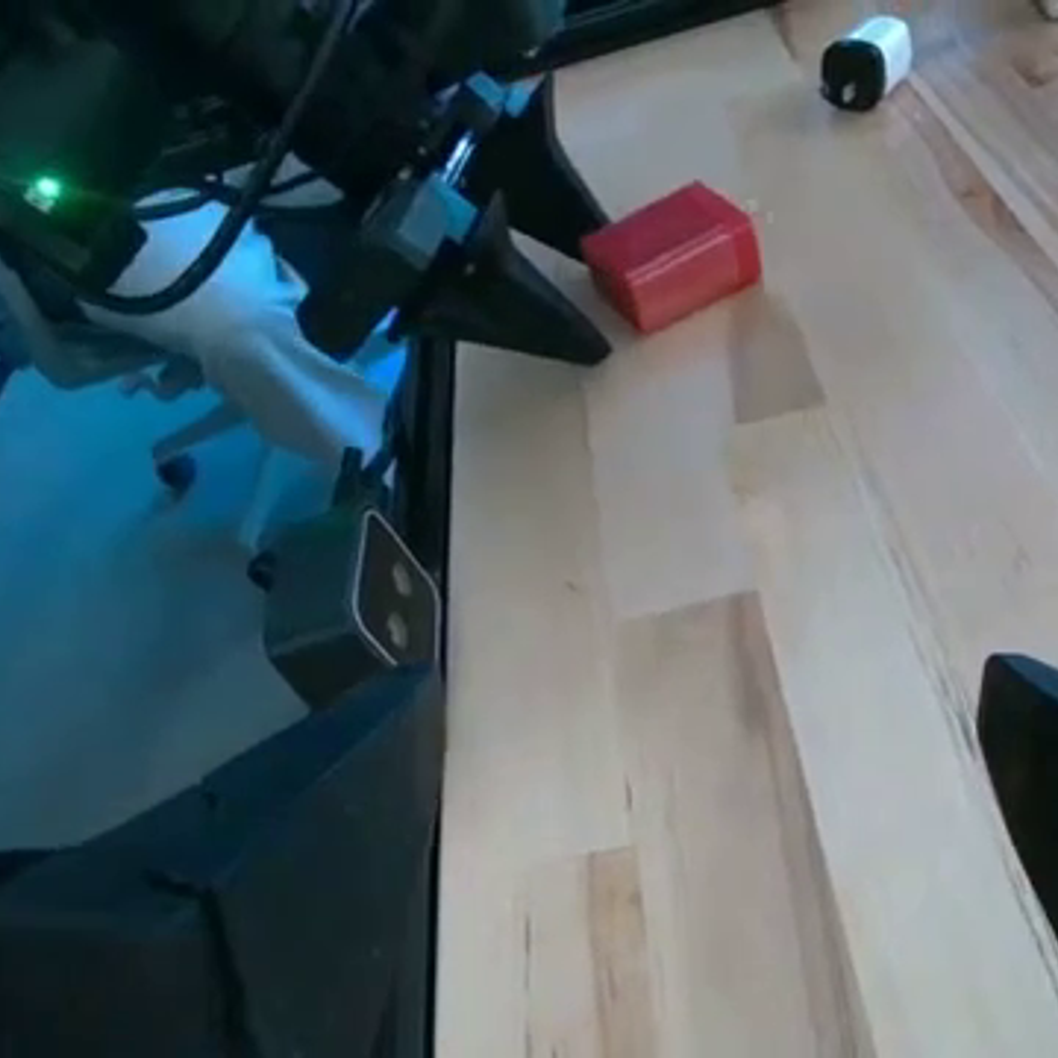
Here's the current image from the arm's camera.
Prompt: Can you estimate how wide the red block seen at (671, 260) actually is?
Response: Something like 63 mm.

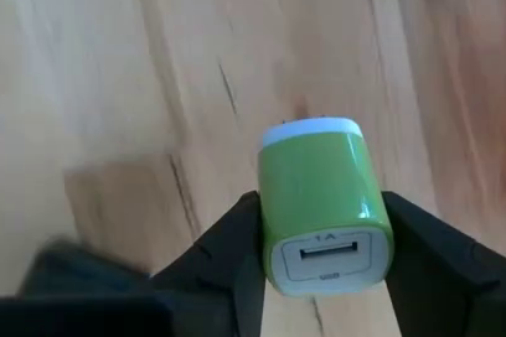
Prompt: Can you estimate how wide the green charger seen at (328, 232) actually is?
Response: Something like 26 mm.

